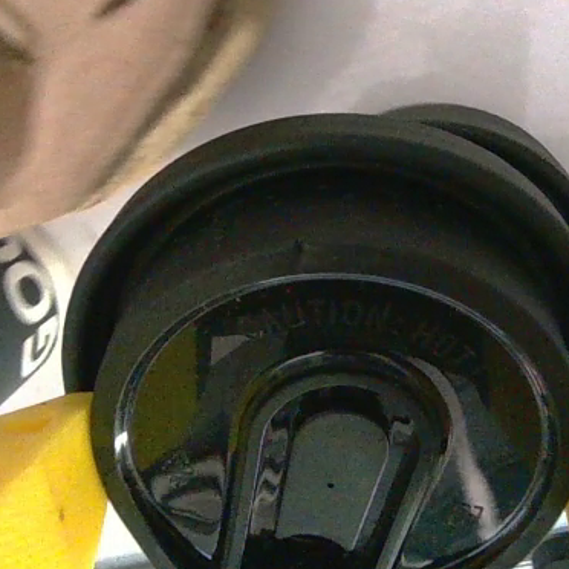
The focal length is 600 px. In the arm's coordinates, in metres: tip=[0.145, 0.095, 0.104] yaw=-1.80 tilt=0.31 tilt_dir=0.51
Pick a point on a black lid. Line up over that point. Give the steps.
Black lid: pixel (334, 305)
Where the gripper would land: (339, 427)
Gap right in the picture: about 0.002 m
Gap up in the picture: about 0.026 m
Picture right, in the arm's axes = (cos(yaw), sin(yaw)) = (cos(-1.80), sin(-1.80)) = (-0.227, -0.974)
Picture up, in the arm's axes = (-sin(yaw), cos(yaw)) = (0.974, -0.227)
Move = gap right * picture right + gap up * picture up = 0.002 * (-0.227, -0.974) + 0.026 * (0.974, -0.227) = (0.025, -0.008) m
Target = tip + move = (0.145, 0.095) + (0.025, -0.008) = (0.170, 0.087) m
Length of the move = sqrt(0.025^2 + (-0.008)^2) = 0.026 m
Lined up before the move (within 0.02 m)? 0.026 >= 0.02, so no
